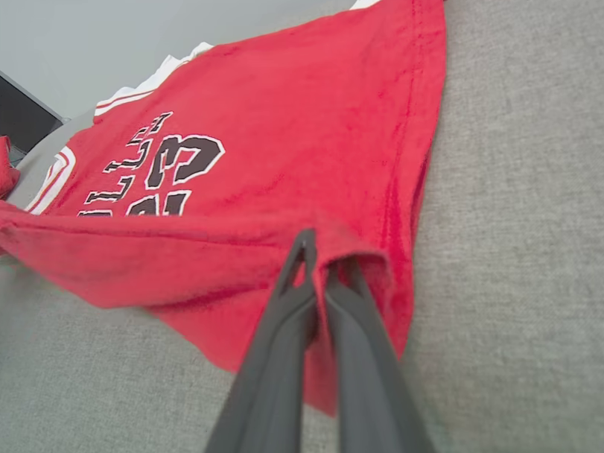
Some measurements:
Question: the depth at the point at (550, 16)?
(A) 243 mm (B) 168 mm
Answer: B

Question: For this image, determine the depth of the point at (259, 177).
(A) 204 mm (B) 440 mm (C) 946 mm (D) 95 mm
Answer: A

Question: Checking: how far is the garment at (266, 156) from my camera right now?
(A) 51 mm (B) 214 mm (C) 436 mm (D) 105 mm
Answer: B

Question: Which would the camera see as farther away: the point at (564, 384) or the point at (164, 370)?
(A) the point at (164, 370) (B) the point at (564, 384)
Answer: A

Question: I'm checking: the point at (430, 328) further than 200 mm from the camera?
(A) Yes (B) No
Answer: B

